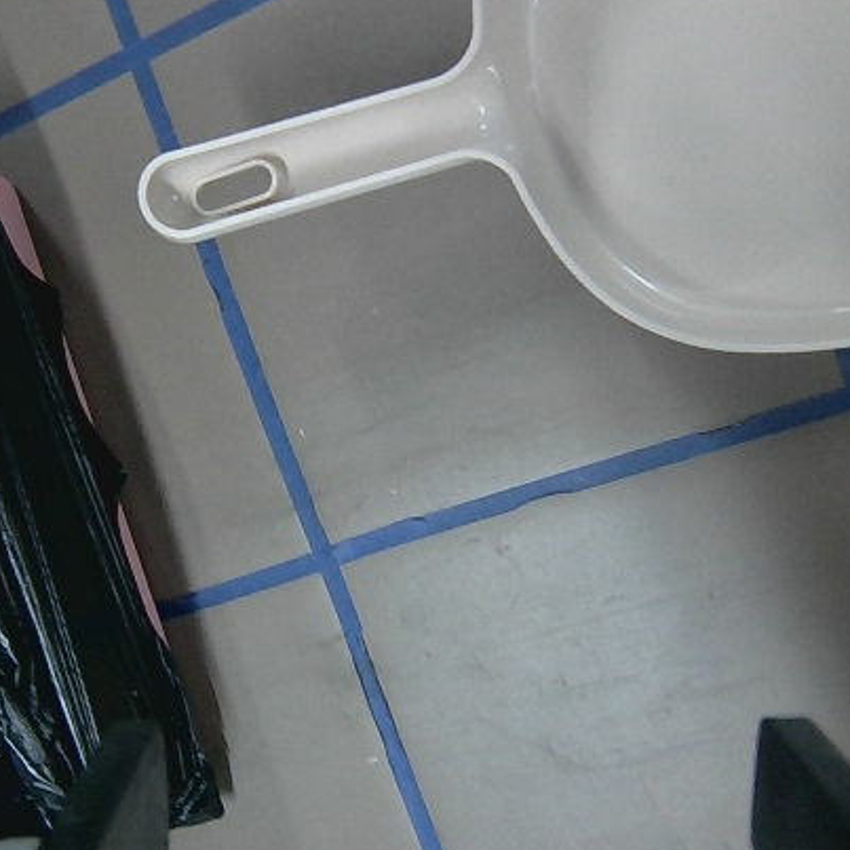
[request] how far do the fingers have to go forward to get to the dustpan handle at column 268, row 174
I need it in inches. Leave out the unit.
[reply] 8.3
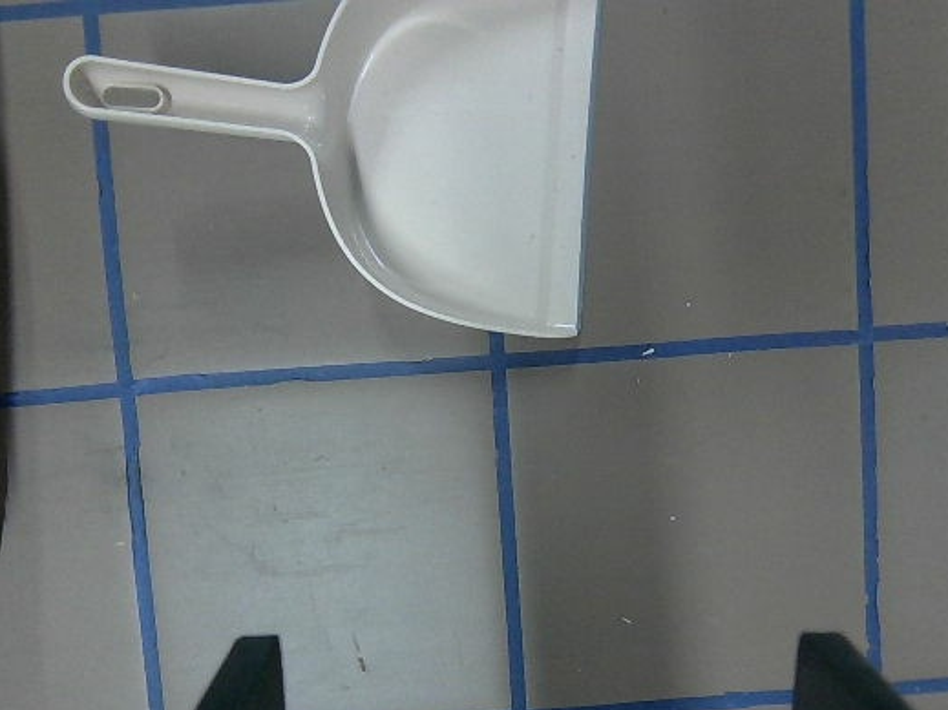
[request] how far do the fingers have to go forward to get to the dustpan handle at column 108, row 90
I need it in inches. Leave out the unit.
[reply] 12.8
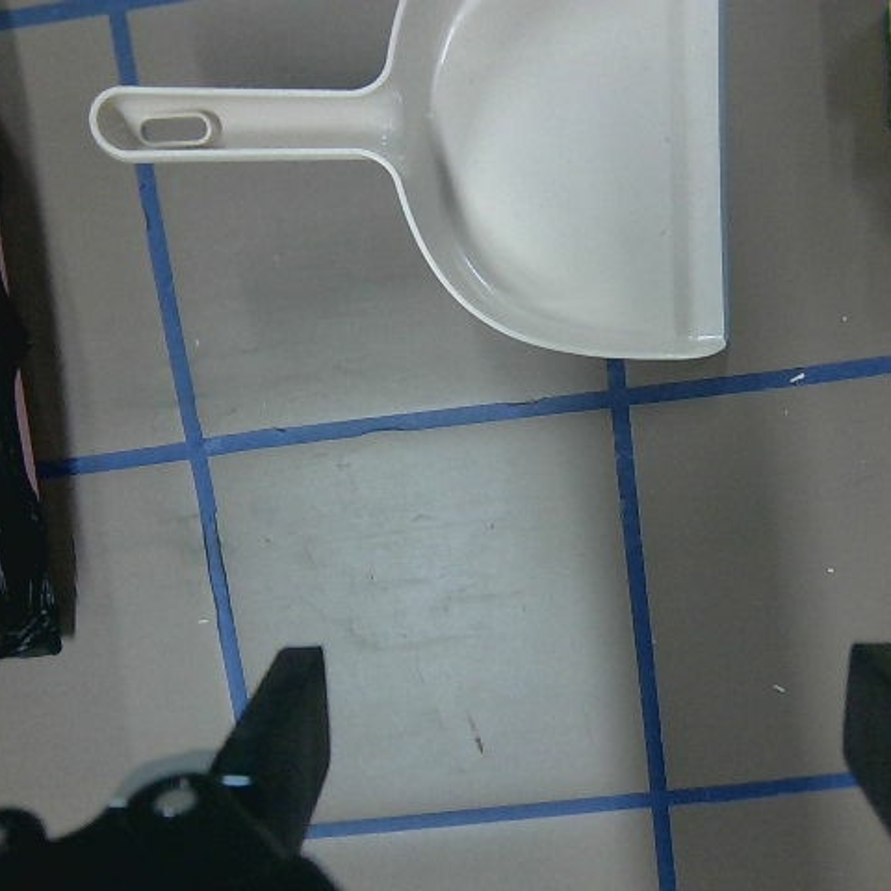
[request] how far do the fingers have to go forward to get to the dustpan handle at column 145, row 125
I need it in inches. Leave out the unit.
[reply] 10.1
